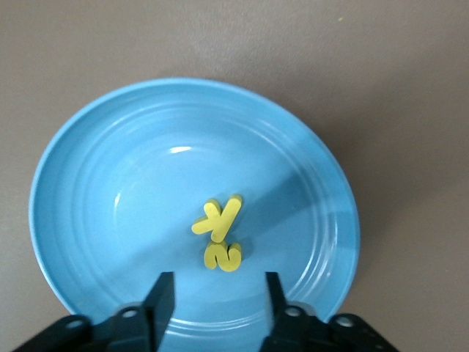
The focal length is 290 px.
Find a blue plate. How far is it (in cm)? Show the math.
Location: (126, 177)
Edges: (29, 214), (356, 214)
Apparent size = 356 - 29 = 327 px
Physical size ≈ 18.9 cm
Depth = focal length × physical size / apparent size = 290 × 18.9 / 327 = 16.8 cm
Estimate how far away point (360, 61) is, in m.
0.155
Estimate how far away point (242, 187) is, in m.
0.174
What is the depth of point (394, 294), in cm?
20.0
